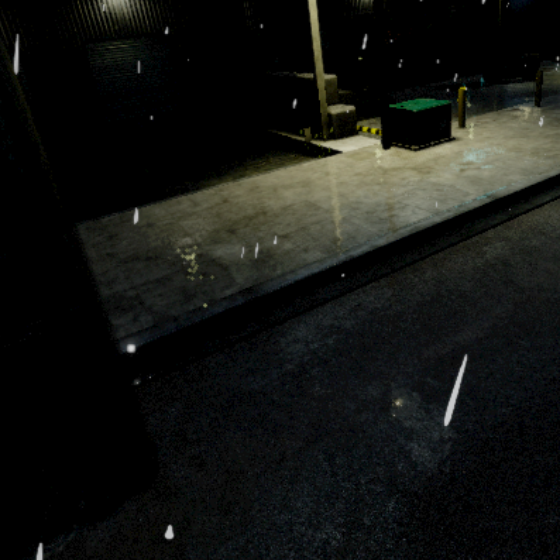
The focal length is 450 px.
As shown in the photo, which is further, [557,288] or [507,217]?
[507,217]

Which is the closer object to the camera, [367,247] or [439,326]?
[439,326]

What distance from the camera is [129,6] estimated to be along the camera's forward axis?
15941mm

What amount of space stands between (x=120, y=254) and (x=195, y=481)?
5051 millimetres

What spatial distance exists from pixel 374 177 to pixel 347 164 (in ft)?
4.56

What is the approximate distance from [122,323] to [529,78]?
71.2ft

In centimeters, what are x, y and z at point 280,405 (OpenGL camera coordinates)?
(3, -130, -494)

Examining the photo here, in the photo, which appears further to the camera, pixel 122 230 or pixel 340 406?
pixel 122 230

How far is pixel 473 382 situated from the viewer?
4687mm

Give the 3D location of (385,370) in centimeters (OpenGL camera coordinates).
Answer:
(121, -100, -509)

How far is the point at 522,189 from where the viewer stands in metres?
8.20

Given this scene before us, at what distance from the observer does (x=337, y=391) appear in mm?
4952

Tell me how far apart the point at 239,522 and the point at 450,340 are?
2.98m

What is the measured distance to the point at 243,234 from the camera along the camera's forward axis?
27.3 ft

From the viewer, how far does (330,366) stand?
531cm

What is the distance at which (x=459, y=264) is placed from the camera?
22.1 ft

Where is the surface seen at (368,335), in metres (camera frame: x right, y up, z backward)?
(1.14, -0.68, -5.67)

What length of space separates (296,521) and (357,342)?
2250mm

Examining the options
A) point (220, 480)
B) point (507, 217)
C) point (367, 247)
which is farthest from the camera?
point (507, 217)

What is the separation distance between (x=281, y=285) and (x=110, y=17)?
47.7 feet

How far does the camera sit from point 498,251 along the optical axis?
22.5 feet

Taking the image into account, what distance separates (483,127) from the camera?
41.7 feet

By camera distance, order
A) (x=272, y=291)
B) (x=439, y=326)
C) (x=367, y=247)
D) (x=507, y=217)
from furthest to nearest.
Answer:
(x=507, y=217) > (x=367, y=247) > (x=272, y=291) > (x=439, y=326)
